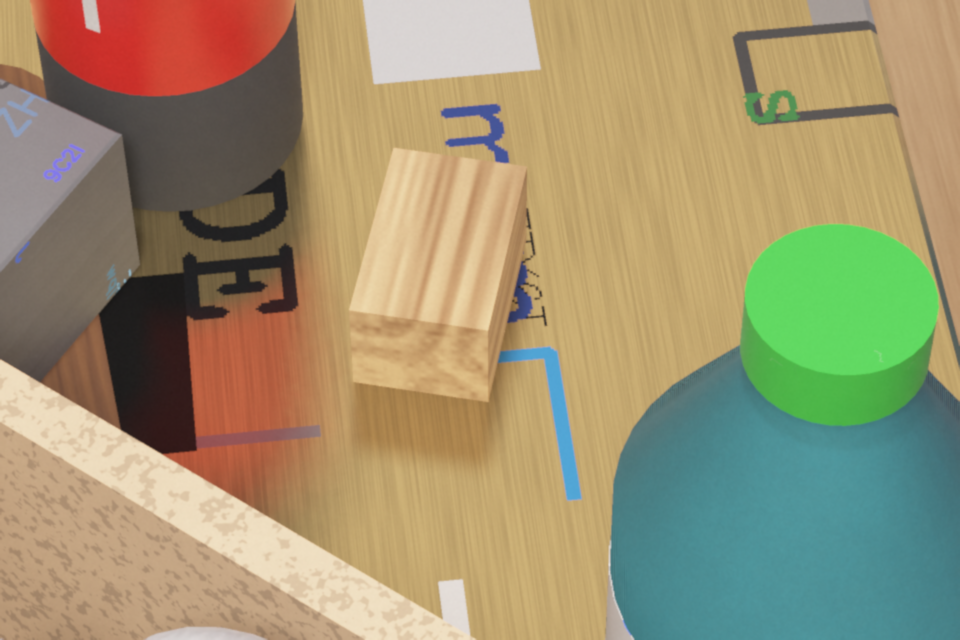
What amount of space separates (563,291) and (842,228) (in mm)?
230

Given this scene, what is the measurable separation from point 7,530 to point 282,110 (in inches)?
7.09

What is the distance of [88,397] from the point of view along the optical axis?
2.348ft

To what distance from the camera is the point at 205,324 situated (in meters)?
0.73

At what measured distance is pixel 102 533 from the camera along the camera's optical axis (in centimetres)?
56.9

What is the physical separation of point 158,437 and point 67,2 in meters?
0.10

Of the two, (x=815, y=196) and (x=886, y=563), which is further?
(x=815, y=196)

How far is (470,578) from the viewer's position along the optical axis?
0.69 meters

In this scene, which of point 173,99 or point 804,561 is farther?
point 173,99

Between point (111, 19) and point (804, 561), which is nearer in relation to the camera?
point (804, 561)

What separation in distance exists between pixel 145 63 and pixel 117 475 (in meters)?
0.17

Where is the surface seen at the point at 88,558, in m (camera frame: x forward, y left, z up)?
(0.580, 0.070, -0.043)

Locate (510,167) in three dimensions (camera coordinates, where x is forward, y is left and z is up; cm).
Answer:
(72.3, -0.7, 3.4)

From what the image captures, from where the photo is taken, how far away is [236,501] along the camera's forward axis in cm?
55.2

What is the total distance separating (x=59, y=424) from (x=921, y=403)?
15.2 centimetres

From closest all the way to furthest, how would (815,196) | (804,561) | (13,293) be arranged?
(804,561) < (13,293) < (815,196)

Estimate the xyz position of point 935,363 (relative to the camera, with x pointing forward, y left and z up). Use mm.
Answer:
(721, -102, -10)

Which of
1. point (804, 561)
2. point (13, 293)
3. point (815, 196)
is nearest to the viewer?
point (804, 561)

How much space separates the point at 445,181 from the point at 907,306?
0.776 feet

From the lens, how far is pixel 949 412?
52.5cm

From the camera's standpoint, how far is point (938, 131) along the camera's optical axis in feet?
6.08

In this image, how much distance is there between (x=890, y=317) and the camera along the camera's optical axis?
497 millimetres

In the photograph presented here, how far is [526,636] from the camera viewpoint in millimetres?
677
